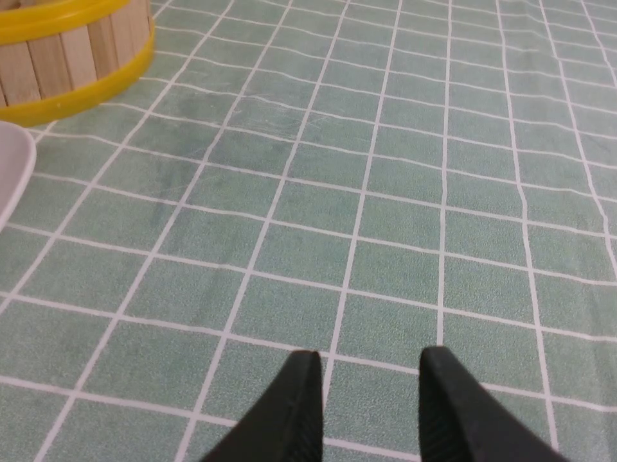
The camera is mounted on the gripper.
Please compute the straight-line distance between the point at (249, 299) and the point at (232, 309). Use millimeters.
10
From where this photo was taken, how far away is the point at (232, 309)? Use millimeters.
272
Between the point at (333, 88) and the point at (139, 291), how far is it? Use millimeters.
229
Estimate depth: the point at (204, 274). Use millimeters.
287
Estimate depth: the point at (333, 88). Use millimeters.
434
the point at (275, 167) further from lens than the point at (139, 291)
yes
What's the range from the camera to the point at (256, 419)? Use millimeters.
87
